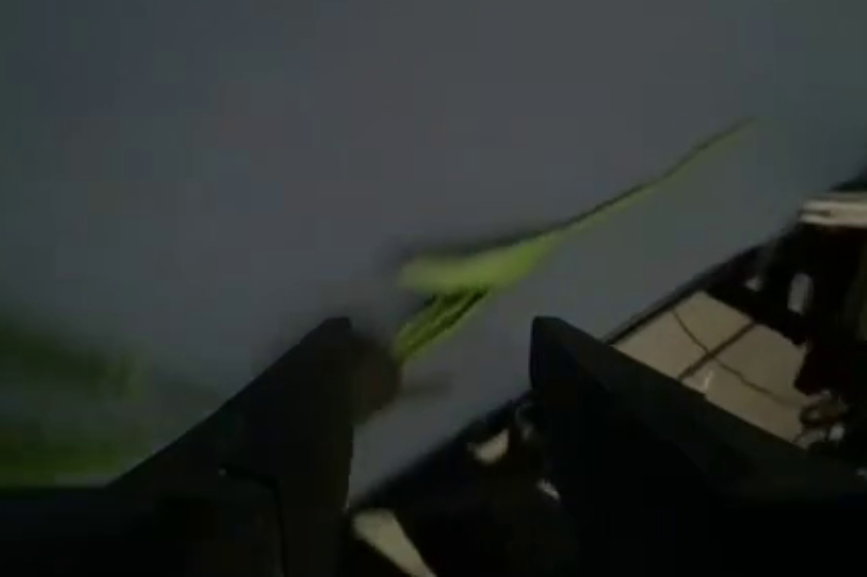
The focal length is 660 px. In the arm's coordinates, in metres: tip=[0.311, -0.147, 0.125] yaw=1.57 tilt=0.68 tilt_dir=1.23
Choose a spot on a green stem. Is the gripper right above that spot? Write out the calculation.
Green stem: at (547, 243)
Where the gripper would land: (165, 117)
Gap right in the picture: about 0.172 m
Gap up in the picture: about -0.107 m
Picture right, in the arm's axes = (cos(yaw), sin(yaw)) = (cos(1.57), sin(1.57)) = (0.001, 1.000)
Picture up, in the arm's axes = (-sin(yaw), cos(yaw)) = (-1.000, 0.001)
Move = gap right * picture right + gap up * picture up = 0.172 * (0.001, 1.000) + (-0.107) * (-1.000, 0.001) = (0.107, 0.172) m
New position = tip + move = (0.311, -0.147) + (0.107, 0.172) = (0.418, 0.025) m
Distance to move = sqrt(0.107^2 + 0.172^2) = 0.203 m
Lined up (within 0.02 m)? 0.203 >= 0.02, so no
